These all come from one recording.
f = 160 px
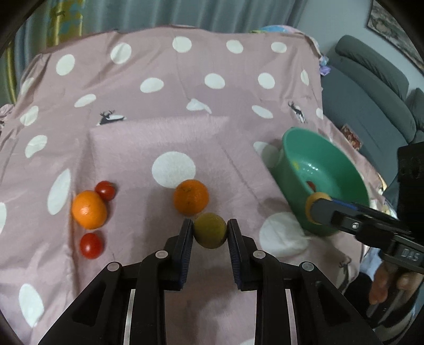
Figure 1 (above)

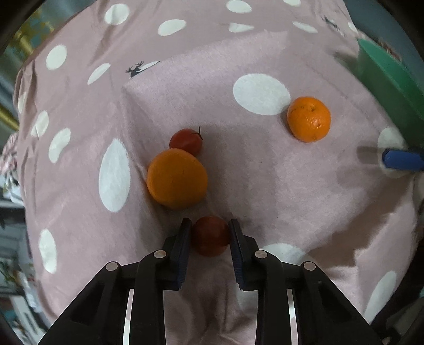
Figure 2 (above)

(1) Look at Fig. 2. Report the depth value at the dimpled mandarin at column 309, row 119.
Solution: Roughly 11.1 centimetres
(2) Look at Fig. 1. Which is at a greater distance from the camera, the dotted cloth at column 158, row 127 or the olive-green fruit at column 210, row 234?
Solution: The dotted cloth
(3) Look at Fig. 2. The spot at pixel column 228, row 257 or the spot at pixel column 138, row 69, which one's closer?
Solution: The spot at pixel column 228, row 257
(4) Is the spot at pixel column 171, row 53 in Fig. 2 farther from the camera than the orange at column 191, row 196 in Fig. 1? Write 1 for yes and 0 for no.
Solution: 1
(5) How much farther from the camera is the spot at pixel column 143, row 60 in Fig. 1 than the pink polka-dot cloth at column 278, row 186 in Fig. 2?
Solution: 24.0 centimetres
